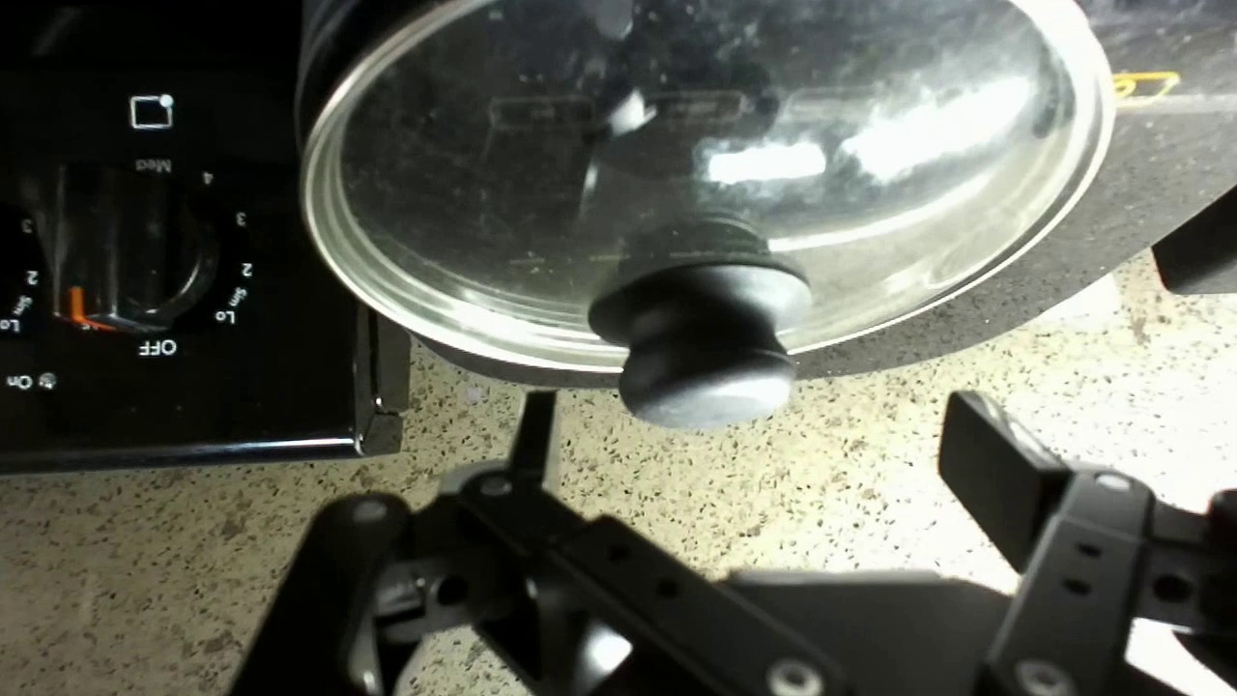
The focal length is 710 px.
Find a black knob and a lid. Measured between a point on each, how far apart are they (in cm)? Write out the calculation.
Black knob: at (698, 317), depth: about 16.5 cm
Lid: at (564, 146), depth: about 15.0 cm
Gap across the image: about 4.6 cm
Depth gap = 16.5 - 15.0 = 1.5 cm
Distance = sqrt(gap across the image^2 + depth gap^2) = sqrt(4.6^2 + 1.5^2) = 4.8 cm
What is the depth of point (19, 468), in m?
0.247
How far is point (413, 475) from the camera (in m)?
0.359
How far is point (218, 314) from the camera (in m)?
0.250
